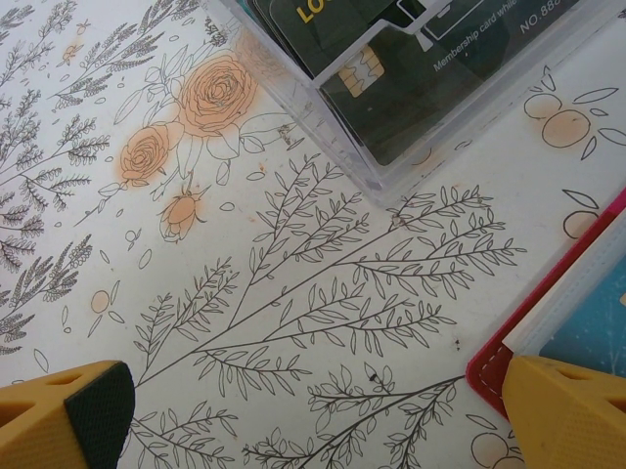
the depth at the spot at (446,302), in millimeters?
109 millimeters

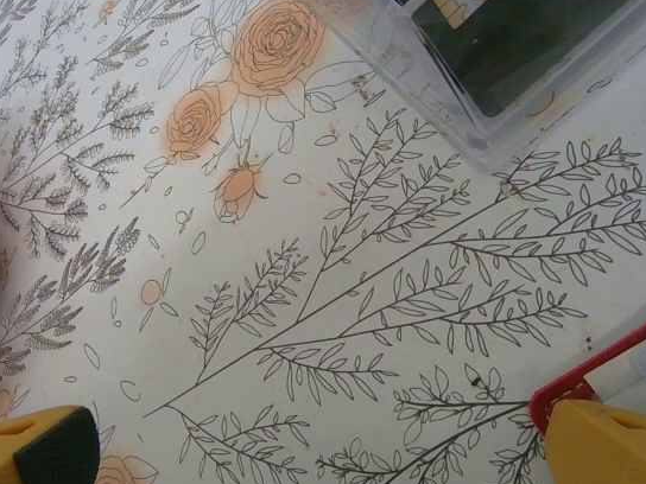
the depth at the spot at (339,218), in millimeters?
136 millimeters

